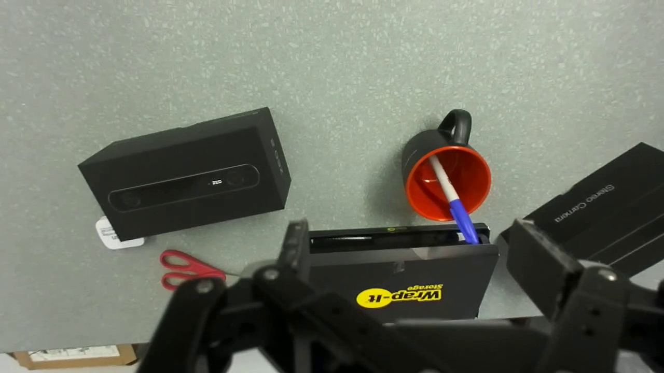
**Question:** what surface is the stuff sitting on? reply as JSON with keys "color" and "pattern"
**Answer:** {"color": "grey", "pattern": "speckled"}

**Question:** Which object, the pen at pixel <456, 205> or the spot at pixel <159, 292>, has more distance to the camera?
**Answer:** It would be the spot at pixel <159, 292>.

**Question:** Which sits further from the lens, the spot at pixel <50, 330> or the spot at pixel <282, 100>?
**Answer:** The spot at pixel <50, 330> is further away.

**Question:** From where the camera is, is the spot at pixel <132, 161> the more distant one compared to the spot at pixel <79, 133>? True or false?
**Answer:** False

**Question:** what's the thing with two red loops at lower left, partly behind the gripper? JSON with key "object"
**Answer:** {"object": "scissors"}

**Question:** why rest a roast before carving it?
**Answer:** Resting lets the juices settle back into the meat so less runs out when it's cut.

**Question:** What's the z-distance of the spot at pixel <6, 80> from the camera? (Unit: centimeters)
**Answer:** Estimated at 43.8 centimeters.

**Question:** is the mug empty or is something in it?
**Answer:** It isn't empty; a white-and-blue pen is standing in it.

